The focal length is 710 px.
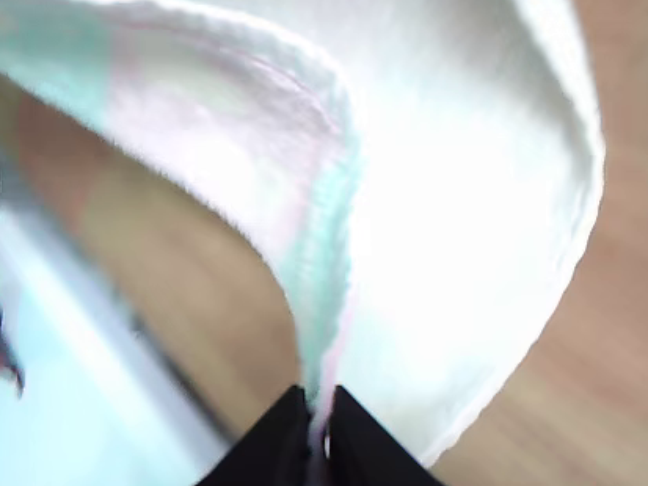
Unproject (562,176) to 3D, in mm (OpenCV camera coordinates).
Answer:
(60, -17, 180)

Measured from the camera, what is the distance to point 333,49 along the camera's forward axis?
0.231 metres

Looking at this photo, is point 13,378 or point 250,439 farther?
point 13,378

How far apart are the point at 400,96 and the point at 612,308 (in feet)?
0.280

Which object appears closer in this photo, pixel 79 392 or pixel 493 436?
pixel 493 436

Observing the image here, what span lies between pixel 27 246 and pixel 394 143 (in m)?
0.327

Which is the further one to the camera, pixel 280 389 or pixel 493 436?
pixel 280 389

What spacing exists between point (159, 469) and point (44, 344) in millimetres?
136

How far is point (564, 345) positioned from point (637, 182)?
45 millimetres

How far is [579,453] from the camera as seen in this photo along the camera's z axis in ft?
0.595

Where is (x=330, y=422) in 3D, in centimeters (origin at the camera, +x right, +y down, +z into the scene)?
(0.1, 2.9, 11.4)

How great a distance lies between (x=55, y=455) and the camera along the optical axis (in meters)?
0.419

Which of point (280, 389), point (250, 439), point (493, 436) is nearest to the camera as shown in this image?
point (250, 439)

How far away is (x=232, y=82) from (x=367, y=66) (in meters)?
0.059

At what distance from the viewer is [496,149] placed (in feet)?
0.633

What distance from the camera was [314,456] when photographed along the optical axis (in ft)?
0.376

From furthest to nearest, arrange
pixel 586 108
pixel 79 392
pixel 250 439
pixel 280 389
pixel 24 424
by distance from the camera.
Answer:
1. pixel 24 424
2. pixel 79 392
3. pixel 280 389
4. pixel 586 108
5. pixel 250 439

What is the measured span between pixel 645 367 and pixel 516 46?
0.282 ft

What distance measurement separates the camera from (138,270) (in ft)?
1.142

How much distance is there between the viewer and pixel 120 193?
14.07 inches

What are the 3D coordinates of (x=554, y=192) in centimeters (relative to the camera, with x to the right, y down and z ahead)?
(5.8, -1.3, 18.2)

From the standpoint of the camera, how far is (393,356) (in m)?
0.217

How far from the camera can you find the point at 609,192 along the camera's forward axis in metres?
0.172
